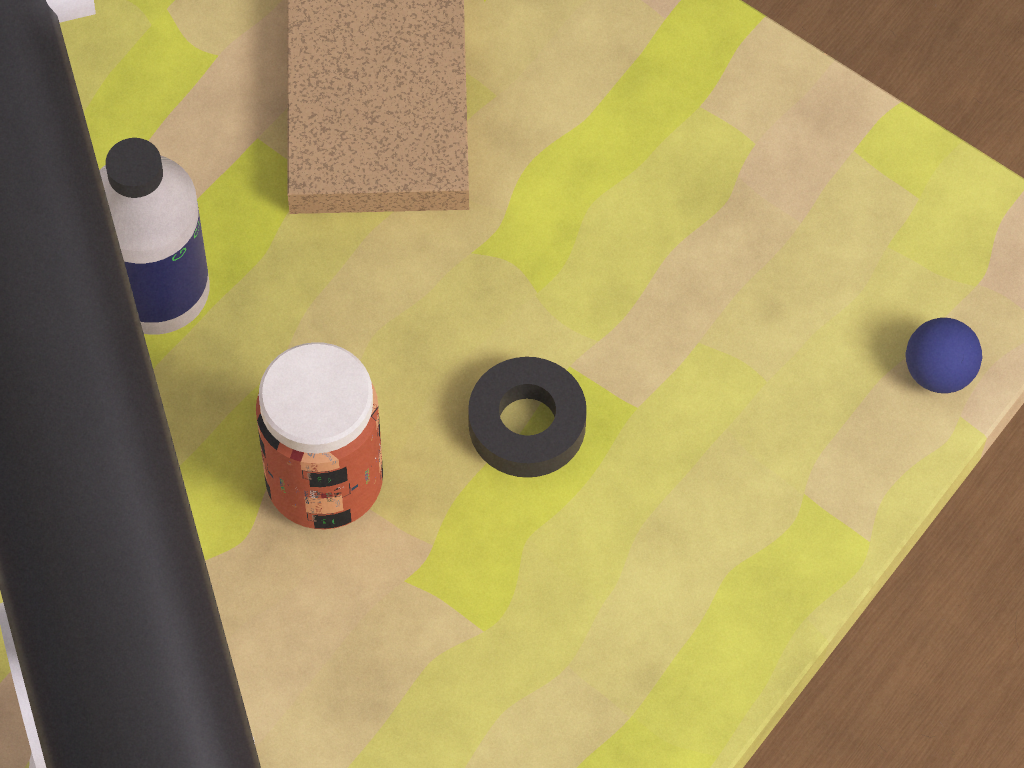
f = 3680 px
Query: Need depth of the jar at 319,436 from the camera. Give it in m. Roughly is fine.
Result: 1.9 m.
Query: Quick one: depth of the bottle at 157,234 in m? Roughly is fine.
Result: 2.0 m.
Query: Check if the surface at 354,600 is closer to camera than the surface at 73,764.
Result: No.
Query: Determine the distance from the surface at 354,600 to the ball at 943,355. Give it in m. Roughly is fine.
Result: 0.4 m.
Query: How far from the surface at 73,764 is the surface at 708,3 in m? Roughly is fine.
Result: 1.0 m.
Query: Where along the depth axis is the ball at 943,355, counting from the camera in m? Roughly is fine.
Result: 2.0 m.
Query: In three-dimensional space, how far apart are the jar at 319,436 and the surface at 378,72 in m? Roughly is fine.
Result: 0.3 m.
